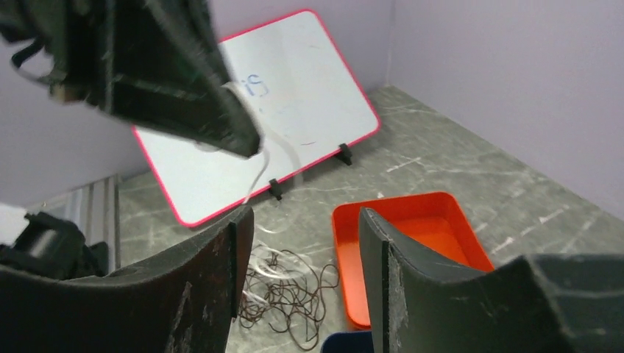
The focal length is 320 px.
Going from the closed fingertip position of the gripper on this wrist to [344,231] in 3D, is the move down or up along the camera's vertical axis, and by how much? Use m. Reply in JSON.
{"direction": "down", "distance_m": 0.071}

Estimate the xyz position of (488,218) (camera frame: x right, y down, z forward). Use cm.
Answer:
(27.0, 7.0, 50.3)

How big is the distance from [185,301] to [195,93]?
4.92 inches

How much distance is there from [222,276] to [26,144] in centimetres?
69.1

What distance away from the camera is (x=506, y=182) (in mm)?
557

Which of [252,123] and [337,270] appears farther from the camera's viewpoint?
[337,270]

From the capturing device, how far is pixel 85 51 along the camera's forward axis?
0.16m

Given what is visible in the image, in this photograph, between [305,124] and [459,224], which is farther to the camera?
[305,124]

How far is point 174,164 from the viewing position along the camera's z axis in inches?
21.73

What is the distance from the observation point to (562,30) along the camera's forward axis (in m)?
0.46

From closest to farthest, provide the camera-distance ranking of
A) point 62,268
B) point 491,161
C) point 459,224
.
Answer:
1. point 62,268
2. point 459,224
3. point 491,161

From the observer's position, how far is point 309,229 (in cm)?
52.3

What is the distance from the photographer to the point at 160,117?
0.582ft

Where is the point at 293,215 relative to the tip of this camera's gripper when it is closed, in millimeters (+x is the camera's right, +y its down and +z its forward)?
(-36, 52, 400)

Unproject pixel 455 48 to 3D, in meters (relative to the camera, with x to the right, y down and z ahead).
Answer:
(0.279, -0.256, 0.645)

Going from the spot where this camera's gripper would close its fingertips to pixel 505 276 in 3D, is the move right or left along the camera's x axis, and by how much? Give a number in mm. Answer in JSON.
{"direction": "right", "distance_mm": 28}

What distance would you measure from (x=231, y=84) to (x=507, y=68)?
55.7 centimetres

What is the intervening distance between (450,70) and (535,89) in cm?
18.6

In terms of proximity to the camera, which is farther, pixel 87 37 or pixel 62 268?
pixel 62 268

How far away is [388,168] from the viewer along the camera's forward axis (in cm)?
61.4

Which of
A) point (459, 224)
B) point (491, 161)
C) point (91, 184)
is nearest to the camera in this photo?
point (459, 224)

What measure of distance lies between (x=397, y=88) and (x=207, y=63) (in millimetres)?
754

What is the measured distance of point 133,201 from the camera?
0.62 m

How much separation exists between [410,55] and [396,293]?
2.584 ft

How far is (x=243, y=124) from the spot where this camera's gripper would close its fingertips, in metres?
0.06

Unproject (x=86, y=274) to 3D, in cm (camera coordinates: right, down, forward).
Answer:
(-32.4, 14.0, 44.3)

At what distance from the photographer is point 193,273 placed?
0.08 metres
